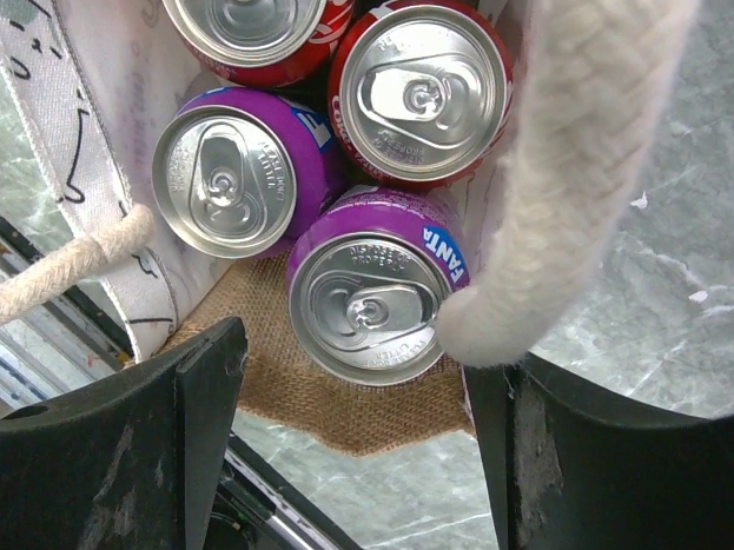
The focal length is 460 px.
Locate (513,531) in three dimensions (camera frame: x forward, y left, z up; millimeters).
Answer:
(103, -33, -58)

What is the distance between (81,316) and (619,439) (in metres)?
0.366

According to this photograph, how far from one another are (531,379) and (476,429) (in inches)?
1.88

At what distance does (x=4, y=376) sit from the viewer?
0.341m

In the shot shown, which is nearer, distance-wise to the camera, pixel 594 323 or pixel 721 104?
pixel 721 104

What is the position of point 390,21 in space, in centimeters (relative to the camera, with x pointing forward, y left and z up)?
(14.1, -0.7, 7.8)

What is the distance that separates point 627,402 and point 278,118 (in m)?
0.131

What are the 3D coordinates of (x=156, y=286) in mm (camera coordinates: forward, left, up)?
(171, 78, -4)

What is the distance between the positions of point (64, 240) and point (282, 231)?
0.213 metres

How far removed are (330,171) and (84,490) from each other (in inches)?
4.98

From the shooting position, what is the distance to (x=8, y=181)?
0.288 metres

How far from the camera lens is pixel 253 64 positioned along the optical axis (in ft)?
0.489

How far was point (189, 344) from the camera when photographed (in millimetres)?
114

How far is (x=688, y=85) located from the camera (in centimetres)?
24.5

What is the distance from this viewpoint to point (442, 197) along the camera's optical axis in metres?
0.181

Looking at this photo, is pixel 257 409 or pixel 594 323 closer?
pixel 257 409

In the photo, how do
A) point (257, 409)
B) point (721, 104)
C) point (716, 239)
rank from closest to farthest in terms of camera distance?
point (257, 409) → point (721, 104) → point (716, 239)

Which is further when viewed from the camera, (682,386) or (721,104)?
(682,386)

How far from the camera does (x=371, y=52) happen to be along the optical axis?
0.145 m

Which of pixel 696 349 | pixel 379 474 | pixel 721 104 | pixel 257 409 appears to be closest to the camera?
pixel 257 409

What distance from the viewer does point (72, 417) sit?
0.211 ft

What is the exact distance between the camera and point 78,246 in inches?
5.75

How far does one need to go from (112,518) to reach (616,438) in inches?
2.97
